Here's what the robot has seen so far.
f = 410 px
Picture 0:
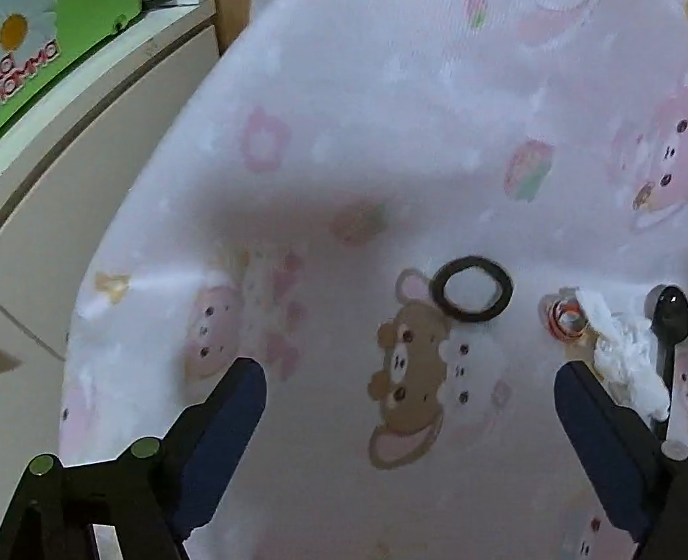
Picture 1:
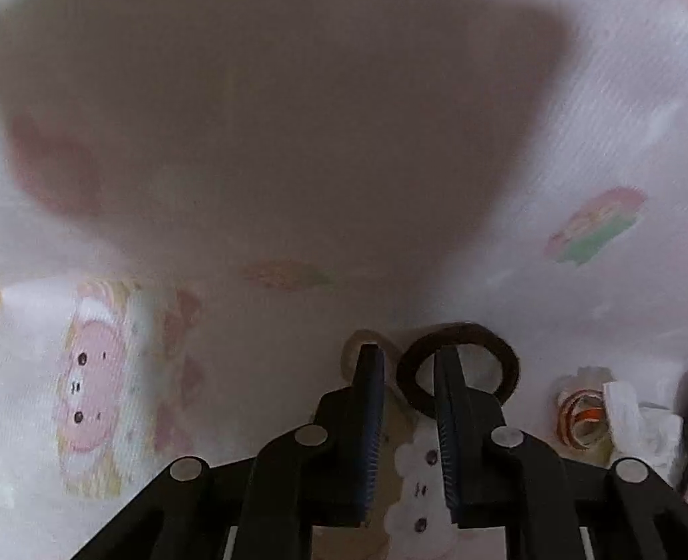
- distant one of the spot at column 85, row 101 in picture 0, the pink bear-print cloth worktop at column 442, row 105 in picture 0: The spot at column 85, row 101 in picture 0
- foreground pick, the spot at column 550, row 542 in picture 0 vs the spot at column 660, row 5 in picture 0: The spot at column 660, row 5 in picture 0
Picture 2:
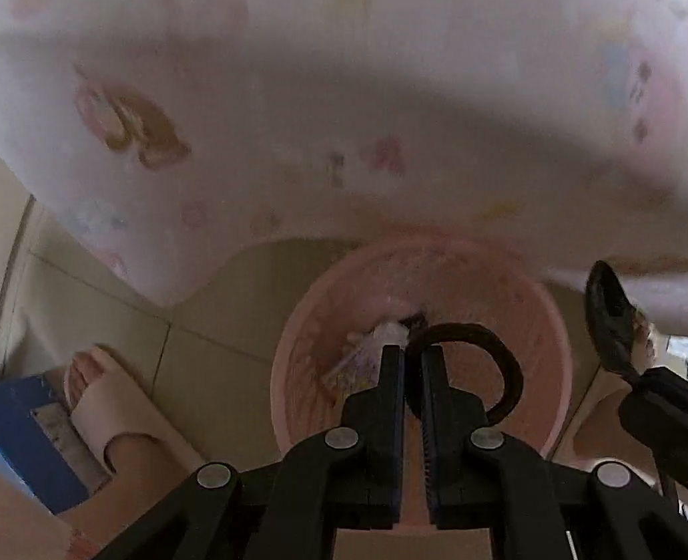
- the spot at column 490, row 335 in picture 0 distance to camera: 194 mm
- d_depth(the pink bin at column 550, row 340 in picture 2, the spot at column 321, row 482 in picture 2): 244 mm
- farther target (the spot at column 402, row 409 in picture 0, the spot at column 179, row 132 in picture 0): The spot at column 402, row 409 in picture 0
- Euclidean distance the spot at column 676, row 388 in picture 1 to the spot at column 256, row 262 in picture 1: 182 mm
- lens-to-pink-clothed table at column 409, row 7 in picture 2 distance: 87 mm
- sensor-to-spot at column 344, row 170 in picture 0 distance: 159 mm
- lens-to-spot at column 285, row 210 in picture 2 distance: 274 mm
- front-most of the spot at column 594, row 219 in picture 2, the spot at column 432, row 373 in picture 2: The spot at column 432, row 373 in picture 2
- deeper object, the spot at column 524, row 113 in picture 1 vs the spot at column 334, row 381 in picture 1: The spot at column 334, row 381 in picture 1
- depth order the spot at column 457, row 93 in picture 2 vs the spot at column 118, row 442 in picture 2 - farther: The spot at column 118, row 442 in picture 2
